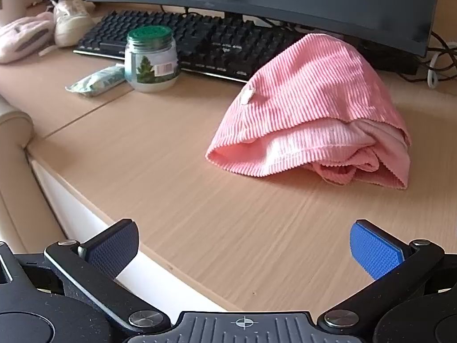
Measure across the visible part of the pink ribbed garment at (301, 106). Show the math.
Actual size: about 18.4 cm
Edge pixels: (233, 100), (400, 115)
Size in pixels = sqrt((400 - 233)^2 + (115 - 100)^2) = 168 px
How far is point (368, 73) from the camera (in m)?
0.355
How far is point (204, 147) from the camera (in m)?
0.366
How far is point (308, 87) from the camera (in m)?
0.339
